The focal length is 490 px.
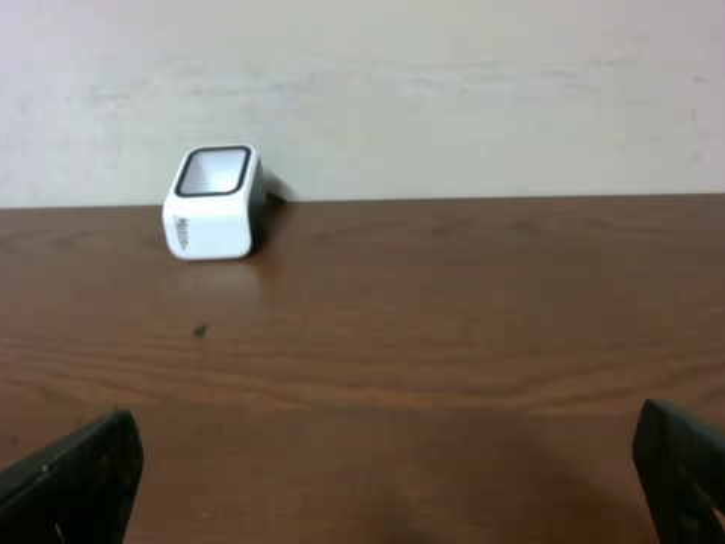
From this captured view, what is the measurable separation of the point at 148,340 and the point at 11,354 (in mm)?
111

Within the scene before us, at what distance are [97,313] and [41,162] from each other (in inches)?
13.11

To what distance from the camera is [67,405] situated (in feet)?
1.137

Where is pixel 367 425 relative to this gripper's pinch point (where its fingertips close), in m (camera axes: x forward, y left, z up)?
(0.215, -0.001, -0.062)

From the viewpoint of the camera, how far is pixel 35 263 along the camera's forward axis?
1.774 feet

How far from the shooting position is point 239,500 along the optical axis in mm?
271

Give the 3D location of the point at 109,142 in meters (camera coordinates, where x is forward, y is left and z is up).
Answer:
(0.626, 0.319, 0.163)

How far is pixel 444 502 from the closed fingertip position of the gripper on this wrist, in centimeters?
19.1

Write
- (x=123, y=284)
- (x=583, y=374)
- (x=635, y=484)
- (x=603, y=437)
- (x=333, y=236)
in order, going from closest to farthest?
(x=635, y=484) → (x=603, y=437) → (x=583, y=374) → (x=123, y=284) → (x=333, y=236)

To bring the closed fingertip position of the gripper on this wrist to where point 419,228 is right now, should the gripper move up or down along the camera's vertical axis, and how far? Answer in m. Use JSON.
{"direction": "up", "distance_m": 0.082}

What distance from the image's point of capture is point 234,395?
34.3cm

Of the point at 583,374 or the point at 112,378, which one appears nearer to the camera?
the point at 583,374

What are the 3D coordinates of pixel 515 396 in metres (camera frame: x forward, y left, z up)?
(0.318, -0.101, -0.082)

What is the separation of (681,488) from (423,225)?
1.562 feet

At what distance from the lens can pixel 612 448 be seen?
0.277 meters

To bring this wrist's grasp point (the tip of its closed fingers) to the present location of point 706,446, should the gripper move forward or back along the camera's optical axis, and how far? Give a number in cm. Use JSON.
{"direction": "back", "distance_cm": 2.1}

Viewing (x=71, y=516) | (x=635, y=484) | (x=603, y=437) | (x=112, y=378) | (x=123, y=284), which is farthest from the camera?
(x=123, y=284)

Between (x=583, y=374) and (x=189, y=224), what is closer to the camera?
(x=583, y=374)

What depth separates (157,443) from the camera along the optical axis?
1.022 feet

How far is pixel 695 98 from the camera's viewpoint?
1.680 ft

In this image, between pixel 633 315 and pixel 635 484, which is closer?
pixel 635 484

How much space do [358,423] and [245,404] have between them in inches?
3.17

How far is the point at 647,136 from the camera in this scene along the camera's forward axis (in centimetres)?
53.9

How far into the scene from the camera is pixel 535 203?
1.895 feet

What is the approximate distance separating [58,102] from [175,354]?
0.415 m

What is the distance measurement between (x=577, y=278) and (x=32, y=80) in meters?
0.654

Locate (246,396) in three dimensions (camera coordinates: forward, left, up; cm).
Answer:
(34.0, 7.9, -8.6)
